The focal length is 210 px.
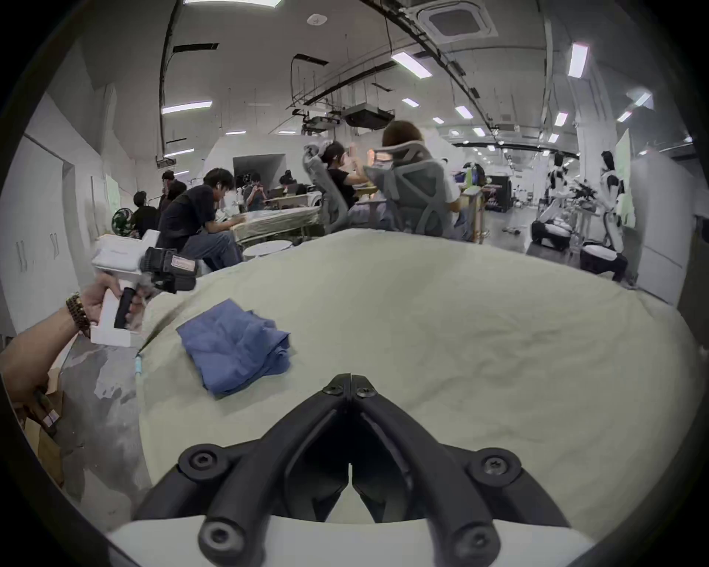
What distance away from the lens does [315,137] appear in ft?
20.722

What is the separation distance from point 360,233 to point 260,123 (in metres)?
7.076

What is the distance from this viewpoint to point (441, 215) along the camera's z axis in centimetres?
113.2

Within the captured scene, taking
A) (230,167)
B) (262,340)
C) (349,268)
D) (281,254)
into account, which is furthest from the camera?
(230,167)

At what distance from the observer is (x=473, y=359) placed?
11.17 inches

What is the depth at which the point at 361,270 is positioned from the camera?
658mm

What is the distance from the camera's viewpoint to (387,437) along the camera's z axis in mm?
60

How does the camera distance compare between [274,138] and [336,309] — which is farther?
[274,138]

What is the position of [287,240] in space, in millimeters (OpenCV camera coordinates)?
(-651, -427, 1961)

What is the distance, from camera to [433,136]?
5.777m

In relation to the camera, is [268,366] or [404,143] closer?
[268,366]

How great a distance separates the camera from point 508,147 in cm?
461.9

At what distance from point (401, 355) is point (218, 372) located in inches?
10.93

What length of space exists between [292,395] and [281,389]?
2.0 centimetres

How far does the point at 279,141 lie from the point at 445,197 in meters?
7.023

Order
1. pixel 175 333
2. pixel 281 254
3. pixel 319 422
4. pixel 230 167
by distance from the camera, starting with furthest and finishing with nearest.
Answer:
1. pixel 230 167
2. pixel 281 254
3. pixel 175 333
4. pixel 319 422

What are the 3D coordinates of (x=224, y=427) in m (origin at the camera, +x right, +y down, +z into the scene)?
(-0.168, 0.187, 0.197)

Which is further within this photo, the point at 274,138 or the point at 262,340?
the point at 274,138

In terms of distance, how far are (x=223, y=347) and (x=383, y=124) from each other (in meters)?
7.884

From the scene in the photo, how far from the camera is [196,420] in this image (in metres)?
0.196

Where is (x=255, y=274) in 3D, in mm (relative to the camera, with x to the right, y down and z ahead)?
(-353, -35, 698)

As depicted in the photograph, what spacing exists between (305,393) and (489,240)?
348.1cm

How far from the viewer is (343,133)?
644.9 cm
